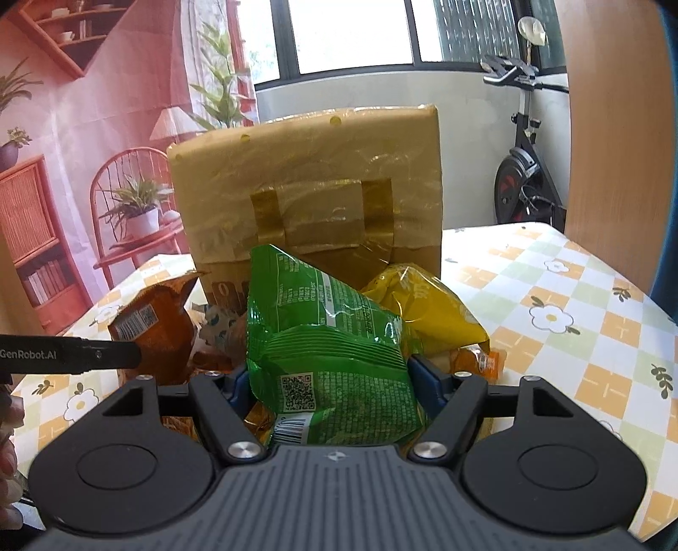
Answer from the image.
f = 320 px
Q: Could you tell me how far apart the point at (468, 156) and the point at (144, 208) really are? No need to be exact.
A: About 163 centimeters.
Q: The green snack bag near (326, 360) to the point at (240, 65), how far? No need to be exact. It may not be in the frame, in which case answer "None".
A: About 163 centimeters.
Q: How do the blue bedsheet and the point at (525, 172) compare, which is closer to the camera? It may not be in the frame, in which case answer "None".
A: None
